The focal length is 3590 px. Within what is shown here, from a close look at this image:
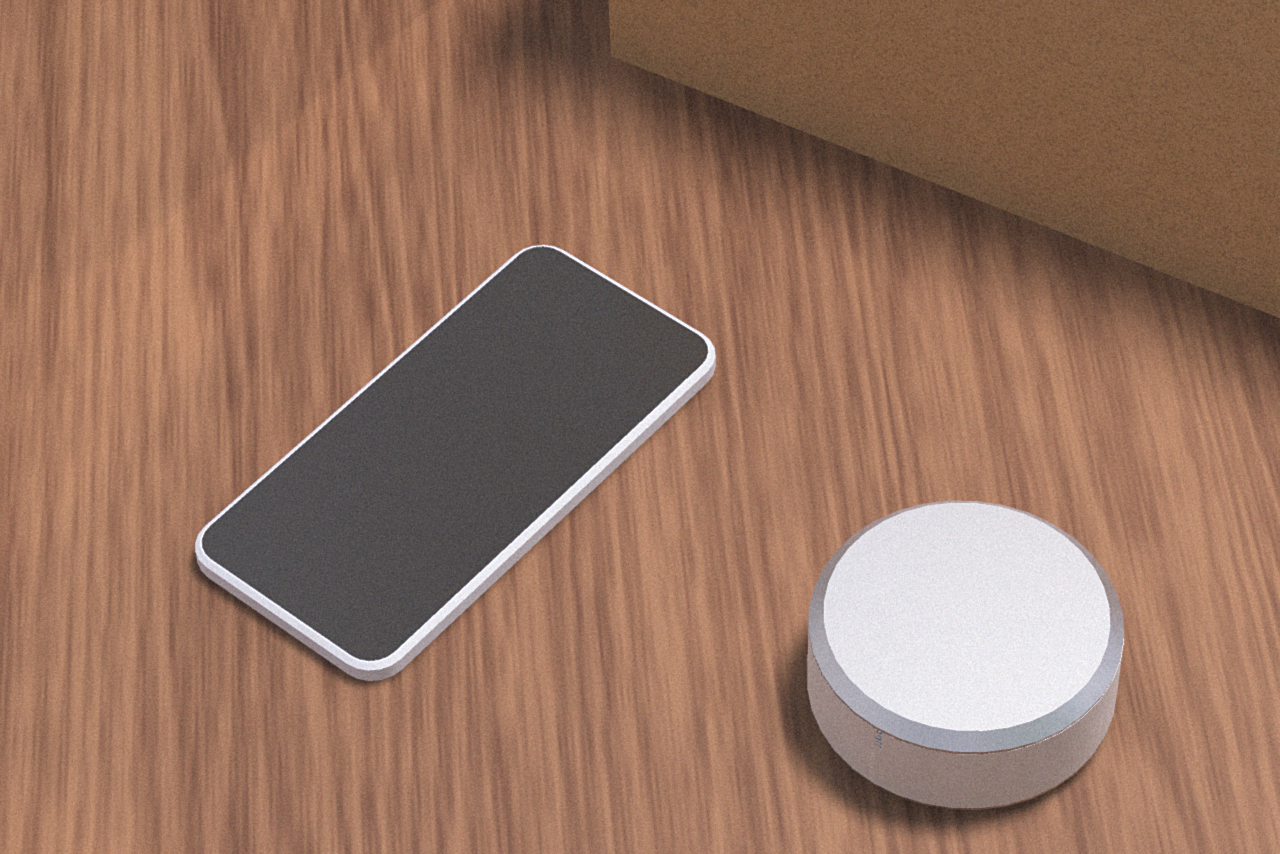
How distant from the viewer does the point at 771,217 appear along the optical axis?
1111mm

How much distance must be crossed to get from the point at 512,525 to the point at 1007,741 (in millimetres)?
165

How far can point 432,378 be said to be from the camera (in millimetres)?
1061

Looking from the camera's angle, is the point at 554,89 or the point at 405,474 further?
the point at 554,89

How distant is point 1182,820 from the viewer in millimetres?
964

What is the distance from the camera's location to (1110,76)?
1045 mm

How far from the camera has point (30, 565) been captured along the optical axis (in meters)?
1.029

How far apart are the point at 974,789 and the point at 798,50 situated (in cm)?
26.5

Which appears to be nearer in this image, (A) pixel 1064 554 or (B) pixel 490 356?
(A) pixel 1064 554

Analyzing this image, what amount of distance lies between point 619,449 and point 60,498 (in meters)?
0.163

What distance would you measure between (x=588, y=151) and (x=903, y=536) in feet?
0.680

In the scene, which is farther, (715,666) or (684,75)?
(684,75)

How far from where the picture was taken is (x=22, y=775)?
3.223 ft

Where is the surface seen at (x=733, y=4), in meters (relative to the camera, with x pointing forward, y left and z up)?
(1.110, -0.029, 0.131)

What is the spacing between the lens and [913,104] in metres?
1.099

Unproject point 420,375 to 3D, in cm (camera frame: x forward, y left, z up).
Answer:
(106.2, 6.5, 1.5)

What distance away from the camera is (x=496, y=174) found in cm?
112.5
